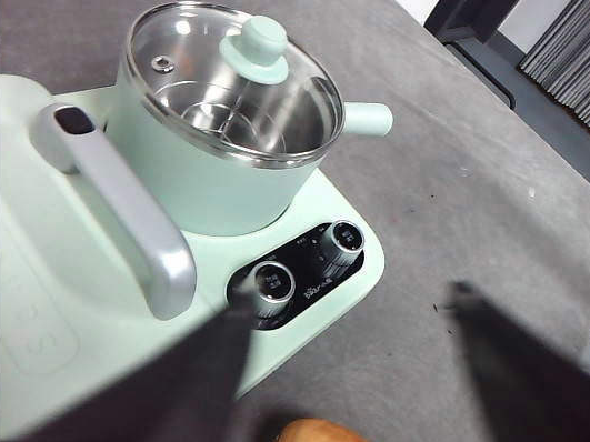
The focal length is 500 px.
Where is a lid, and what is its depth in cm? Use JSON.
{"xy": [219, 71], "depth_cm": 35.9}
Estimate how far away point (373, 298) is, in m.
0.48
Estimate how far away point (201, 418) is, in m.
0.09
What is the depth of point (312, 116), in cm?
38.9
